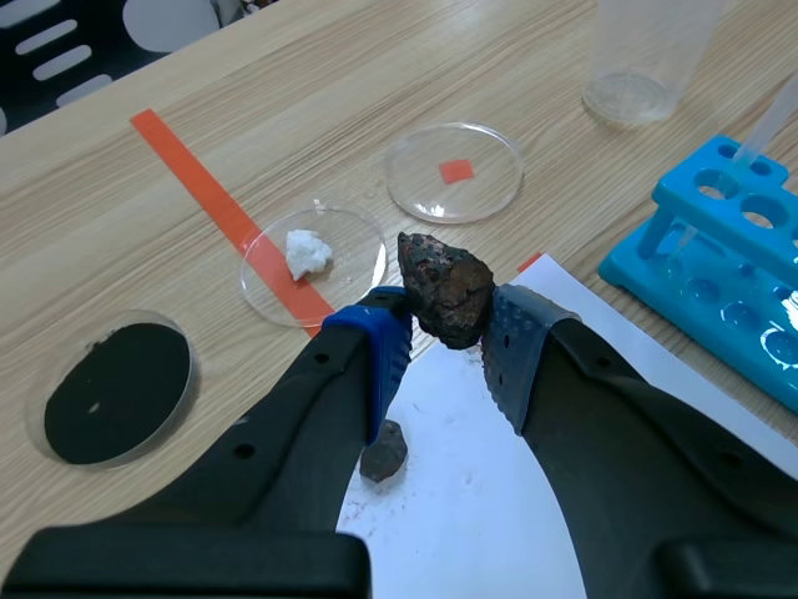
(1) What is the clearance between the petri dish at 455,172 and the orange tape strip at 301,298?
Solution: About 3.2 inches
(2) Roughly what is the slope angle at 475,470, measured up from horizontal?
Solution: About 0°
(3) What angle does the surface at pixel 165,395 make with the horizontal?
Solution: About 2°
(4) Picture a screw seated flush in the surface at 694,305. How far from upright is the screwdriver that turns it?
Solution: About 5°
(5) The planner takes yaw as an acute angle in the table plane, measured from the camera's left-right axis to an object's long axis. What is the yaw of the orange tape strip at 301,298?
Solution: About 51°
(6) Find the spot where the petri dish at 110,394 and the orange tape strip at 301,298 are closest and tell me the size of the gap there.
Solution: About 2.1 inches
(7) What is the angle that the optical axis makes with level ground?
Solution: About 57°
